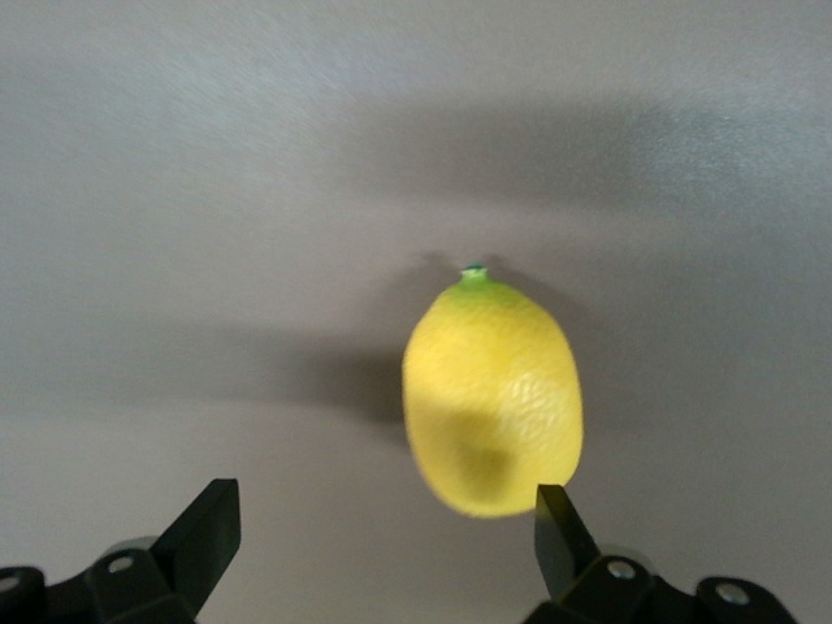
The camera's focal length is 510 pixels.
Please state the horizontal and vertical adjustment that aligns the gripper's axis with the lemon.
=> 3.2 centimetres to the right, 4.5 centimetres up
